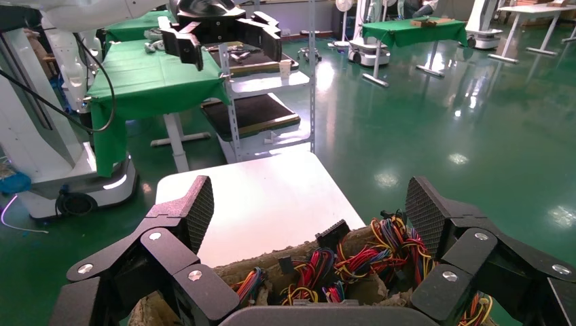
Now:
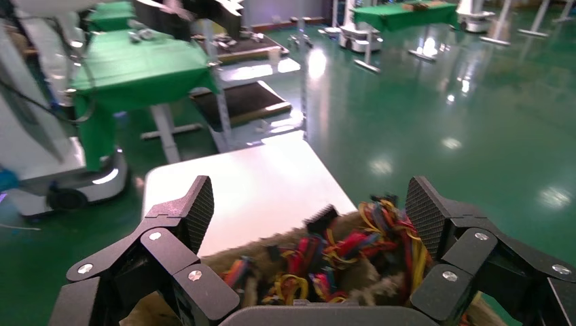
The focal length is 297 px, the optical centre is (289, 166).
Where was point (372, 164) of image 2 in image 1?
[378, 178]
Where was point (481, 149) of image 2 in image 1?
[489, 166]
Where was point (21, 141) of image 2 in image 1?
[36, 145]
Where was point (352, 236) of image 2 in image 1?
[364, 251]
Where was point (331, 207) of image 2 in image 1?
[344, 222]
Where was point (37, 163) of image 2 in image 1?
[49, 167]
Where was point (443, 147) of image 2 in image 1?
[450, 162]
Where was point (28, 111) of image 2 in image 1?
[44, 116]
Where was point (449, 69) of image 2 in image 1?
[456, 85]
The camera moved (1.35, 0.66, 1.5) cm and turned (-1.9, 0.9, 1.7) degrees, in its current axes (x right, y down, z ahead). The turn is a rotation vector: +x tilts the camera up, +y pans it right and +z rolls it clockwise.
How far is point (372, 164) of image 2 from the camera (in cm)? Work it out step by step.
Match in image 1: (378, 178)
Lens distortion: small
With the camera's turn undone = (378, 178) rotated by (1.9, -0.9, -1.7) degrees = (373, 166)
Shift in y = 166 - 164 = 2 px, too small to triangulate
Depth by eye ≈ 200.5 cm
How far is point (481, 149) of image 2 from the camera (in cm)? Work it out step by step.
Match in image 1: (489, 166)
Lens distortion: small
With the camera's turn undone = (489, 166) rotated by (1.9, -0.9, -1.7) degrees = (482, 150)
Shift in x = 482 - 481 = 1 px, too small to triangulate
Depth by eye ≈ 209.4 cm
